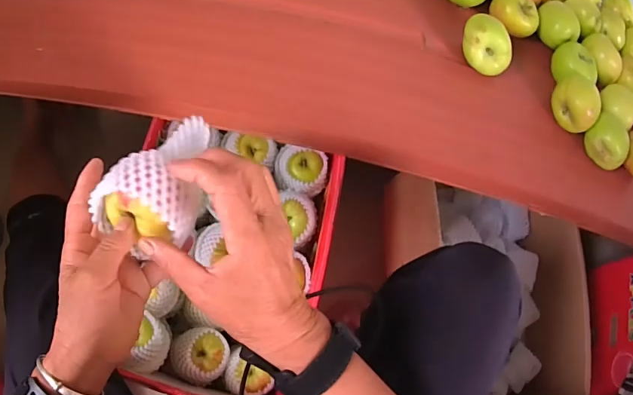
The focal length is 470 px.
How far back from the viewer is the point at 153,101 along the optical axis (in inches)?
17.24

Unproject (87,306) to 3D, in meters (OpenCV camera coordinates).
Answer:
(-0.141, 0.069, 0.259)

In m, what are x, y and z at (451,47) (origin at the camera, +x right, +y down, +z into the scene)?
(0.172, -0.176, 0.525)

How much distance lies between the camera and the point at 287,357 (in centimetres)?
28.5

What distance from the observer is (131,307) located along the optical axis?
303 mm

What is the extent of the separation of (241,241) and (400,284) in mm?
190

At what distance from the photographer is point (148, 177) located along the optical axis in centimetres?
29.0

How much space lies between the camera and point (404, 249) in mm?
678

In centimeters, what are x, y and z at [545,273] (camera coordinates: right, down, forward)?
(41.1, 11.9, 73.6)

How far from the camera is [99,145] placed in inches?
32.83

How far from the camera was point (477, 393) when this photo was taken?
13.32 inches

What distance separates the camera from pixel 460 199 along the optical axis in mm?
814

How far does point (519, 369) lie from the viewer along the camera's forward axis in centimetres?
72.3
